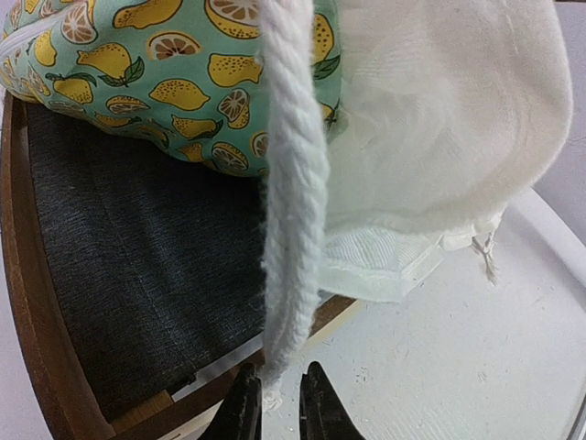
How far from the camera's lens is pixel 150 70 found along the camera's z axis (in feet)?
0.307

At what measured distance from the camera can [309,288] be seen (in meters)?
0.061

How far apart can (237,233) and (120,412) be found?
0.133m

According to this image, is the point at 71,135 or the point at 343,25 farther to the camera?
the point at 71,135

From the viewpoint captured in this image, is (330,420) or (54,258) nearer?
(330,420)

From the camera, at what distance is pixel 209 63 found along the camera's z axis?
0.305 ft

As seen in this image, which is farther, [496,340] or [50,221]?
[496,340]

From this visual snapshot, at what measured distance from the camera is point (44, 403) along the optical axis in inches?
3.01

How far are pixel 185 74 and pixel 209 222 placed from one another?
123 millimetres

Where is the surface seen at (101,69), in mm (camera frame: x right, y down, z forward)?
(-65, -52, 90)

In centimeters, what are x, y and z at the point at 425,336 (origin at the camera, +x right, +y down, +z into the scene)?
(12.5, 10.8, 24.6)

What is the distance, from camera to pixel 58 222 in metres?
0.163

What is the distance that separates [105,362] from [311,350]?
0.501ft

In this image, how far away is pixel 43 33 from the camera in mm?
76

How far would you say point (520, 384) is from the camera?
8.58 inches

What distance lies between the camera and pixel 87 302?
0.137 meters

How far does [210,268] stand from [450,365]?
222 mm

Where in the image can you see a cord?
[293, 229]
